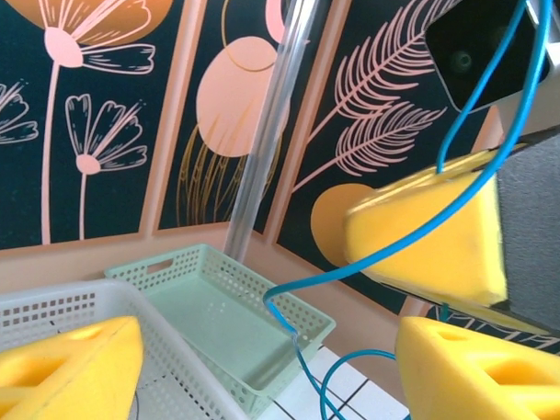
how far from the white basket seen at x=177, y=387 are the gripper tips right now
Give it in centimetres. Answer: Approx. 41.7 cm.
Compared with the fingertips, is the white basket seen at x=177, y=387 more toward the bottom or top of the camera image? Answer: Bottom.
